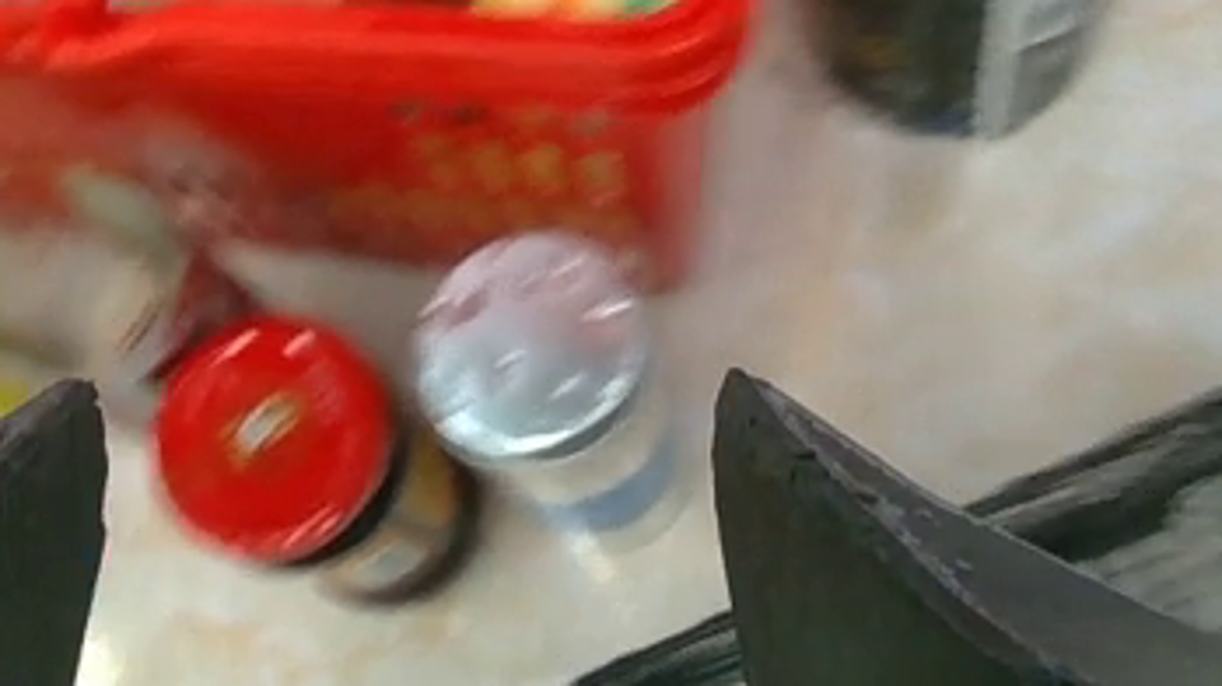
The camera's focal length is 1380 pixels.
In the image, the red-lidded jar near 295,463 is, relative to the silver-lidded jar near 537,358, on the left.
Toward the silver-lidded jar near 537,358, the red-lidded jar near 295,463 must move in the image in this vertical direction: up.
